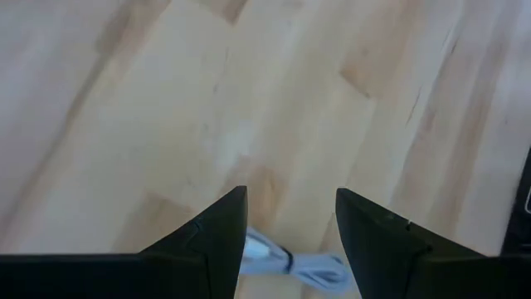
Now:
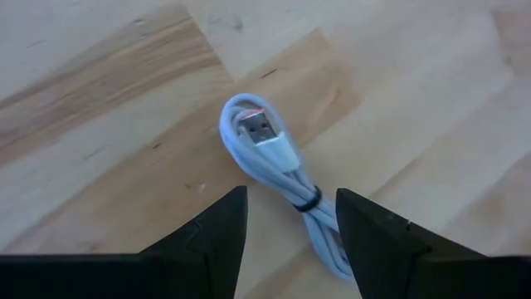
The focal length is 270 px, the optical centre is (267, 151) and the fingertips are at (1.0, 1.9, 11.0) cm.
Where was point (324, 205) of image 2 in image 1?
[300, 260]
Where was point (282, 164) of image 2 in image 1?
[259, 254]
